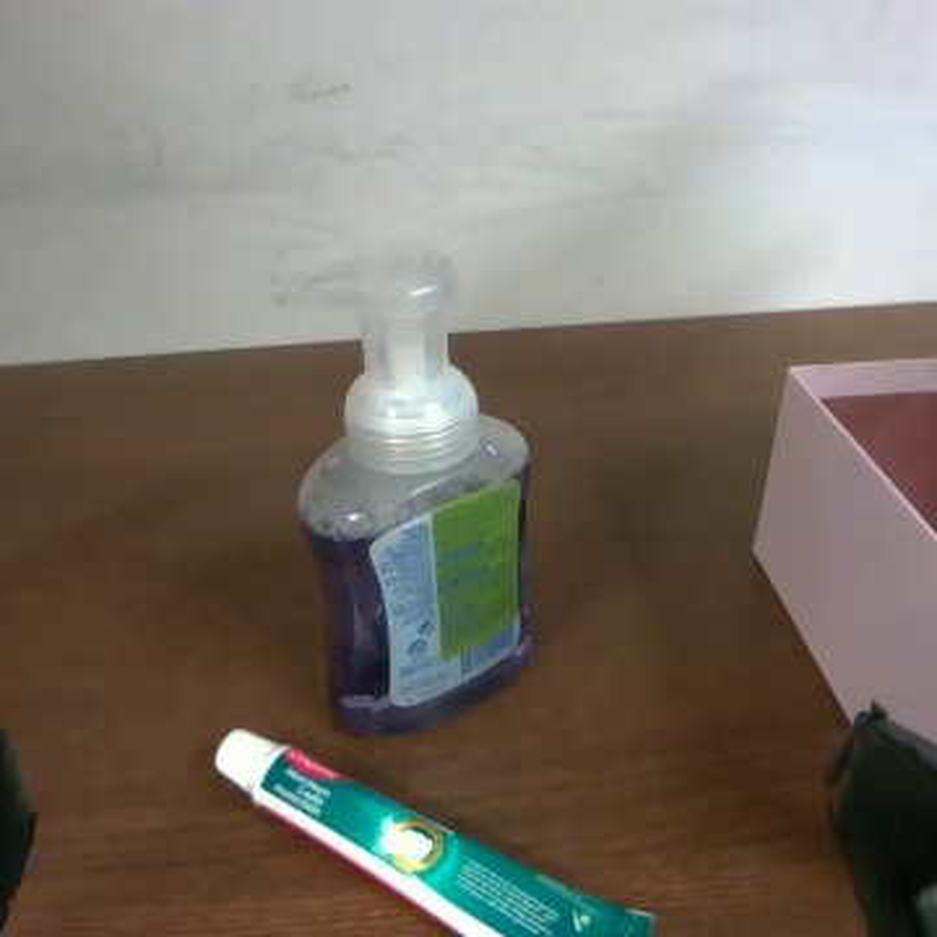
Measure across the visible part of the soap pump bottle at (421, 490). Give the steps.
Actual size ≈ 7.2 cm
Edges: (301, 503), (526, 479)
Apparent size = sqrt((526 - 301)^2 + (503 - 479)^2) = 226 px
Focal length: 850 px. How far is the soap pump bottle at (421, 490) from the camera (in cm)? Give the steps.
Distance = focal length * actual size / apparent size = 850 * 7.2 / 226 = 27.1 cm
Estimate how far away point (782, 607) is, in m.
0.355
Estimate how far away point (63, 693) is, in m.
0.333
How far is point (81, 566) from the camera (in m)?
0.402
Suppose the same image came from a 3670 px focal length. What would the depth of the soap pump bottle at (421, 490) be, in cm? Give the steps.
Distance = focal length * actual size / apparent size = 3670 * 7.2 / 226 = 116.9 cm
